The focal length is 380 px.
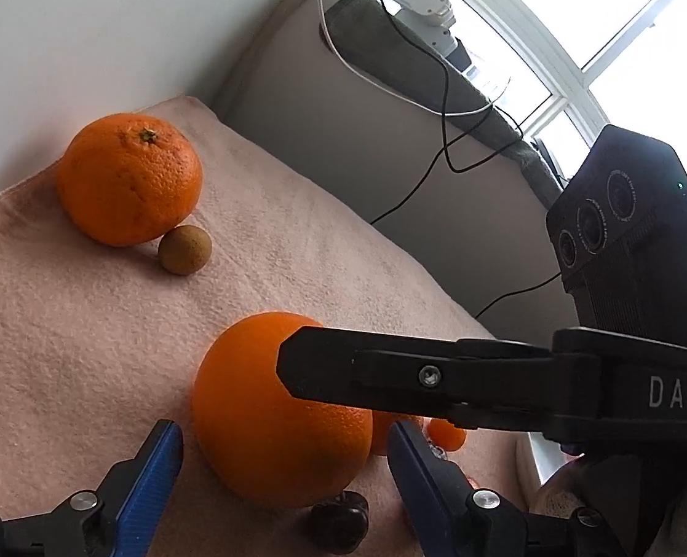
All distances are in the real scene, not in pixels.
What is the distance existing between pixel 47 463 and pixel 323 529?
103 mm

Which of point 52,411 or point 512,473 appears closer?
point 52,411

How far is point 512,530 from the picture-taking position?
0.061 m

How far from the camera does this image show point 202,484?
114 millimetres

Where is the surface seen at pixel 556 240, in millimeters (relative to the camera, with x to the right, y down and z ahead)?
(109, -22, 171)

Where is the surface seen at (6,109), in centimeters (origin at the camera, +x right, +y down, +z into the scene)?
(-12.4, -7.3, 9.2)

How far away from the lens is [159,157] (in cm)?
14.5

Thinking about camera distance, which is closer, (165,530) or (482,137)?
(165,530)

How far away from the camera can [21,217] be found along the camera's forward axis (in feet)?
0.407

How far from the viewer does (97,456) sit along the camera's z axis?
9.4 cm

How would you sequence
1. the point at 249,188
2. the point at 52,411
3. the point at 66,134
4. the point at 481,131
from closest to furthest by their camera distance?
the point at 52,411 < the point at 66,134 < the point at 249,188 < the point at 481,131

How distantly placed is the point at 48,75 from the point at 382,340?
0.167 metres

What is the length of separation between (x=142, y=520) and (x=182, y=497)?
4.6 centimetres

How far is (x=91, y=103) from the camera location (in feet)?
0.527

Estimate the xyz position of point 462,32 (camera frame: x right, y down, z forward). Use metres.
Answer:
(0.416, -0.811, 1.010)

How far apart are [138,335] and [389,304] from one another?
0.650 feet

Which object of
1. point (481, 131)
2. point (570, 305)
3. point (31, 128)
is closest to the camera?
point (31, 128)

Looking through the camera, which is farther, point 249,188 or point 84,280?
point 249,188

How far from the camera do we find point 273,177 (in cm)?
30.6

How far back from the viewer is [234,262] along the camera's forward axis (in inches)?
8.20

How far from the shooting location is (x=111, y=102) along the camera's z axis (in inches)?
7.25

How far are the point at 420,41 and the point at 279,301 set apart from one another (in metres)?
0.377
